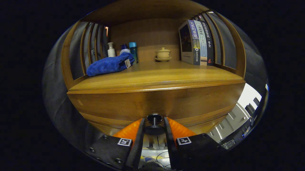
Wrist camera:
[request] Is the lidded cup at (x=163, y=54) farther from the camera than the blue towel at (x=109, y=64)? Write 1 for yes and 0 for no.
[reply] 1
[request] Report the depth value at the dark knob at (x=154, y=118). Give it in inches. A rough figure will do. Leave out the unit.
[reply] 5
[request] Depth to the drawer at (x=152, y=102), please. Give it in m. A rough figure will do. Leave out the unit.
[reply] 0.12
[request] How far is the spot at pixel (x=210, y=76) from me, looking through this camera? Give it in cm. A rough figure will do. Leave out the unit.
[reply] 13
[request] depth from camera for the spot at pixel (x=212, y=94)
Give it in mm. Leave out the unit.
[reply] 117
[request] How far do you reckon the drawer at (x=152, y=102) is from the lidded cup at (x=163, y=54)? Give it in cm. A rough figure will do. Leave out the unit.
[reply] 32
